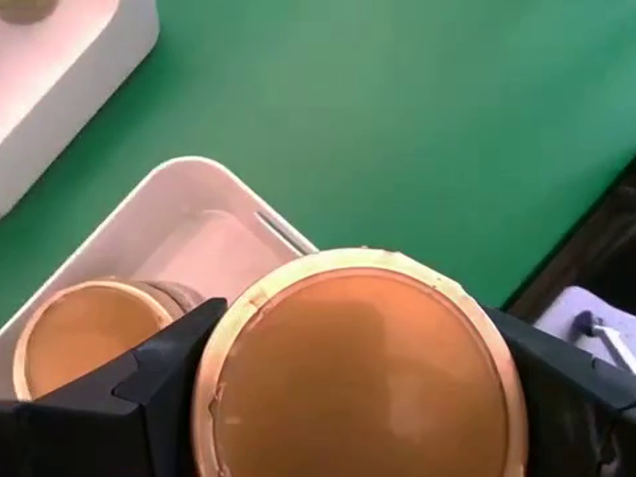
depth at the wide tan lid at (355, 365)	0.074 m
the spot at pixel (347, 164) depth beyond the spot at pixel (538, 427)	0.232 m
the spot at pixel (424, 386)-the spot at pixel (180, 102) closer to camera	the spot at pixel (424, 386)
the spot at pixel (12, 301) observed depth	0.257 m
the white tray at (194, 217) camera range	0.262 m
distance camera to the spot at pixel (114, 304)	0.174 m
